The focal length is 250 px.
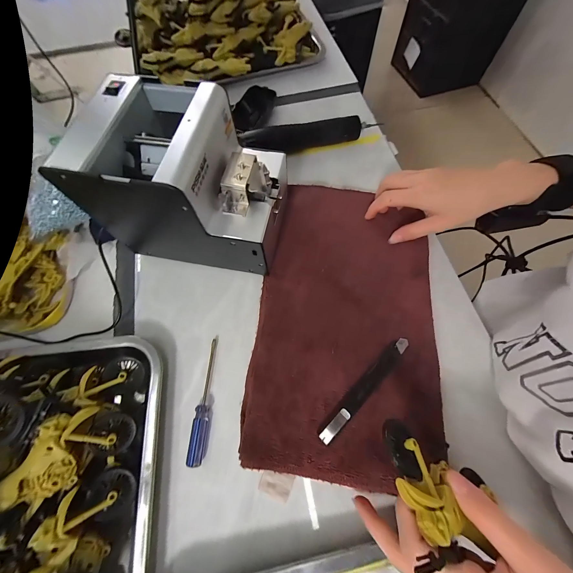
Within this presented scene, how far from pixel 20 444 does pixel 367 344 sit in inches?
12.62

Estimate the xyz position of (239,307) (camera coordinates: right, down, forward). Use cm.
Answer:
(-5.7, 2.6, 30.5)

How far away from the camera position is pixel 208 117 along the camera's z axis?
0.743ft

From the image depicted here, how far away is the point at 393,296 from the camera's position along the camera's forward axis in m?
0.291

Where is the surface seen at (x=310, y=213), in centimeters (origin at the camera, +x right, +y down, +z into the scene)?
(3.3, -9.9, 33.6)

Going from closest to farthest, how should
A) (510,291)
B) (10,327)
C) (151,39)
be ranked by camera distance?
1. (10,327)
2. (510,291)
3. (151,39)

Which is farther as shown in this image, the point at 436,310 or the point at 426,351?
the point at 436,310

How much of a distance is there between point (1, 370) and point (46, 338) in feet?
0.166

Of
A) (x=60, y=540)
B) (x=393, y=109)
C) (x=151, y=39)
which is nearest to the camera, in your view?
(x=60, y=540)

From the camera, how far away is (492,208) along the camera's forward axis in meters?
0.262

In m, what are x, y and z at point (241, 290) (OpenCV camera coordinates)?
(-0.056, 0.005, 0.310)

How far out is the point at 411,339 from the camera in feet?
0.894

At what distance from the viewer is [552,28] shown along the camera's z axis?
1.100m

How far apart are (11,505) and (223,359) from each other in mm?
185

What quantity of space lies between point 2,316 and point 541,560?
503 mm

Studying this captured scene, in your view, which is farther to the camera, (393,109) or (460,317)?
(393,109)

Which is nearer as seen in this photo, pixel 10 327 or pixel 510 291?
pixel 10 327

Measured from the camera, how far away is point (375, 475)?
0.703 ft

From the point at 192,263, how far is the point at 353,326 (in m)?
0.215

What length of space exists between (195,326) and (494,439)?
34.4 centimetres

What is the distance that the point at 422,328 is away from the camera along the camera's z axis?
0.275 metres

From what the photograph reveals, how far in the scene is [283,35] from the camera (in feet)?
1.423

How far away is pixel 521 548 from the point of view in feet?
0.487
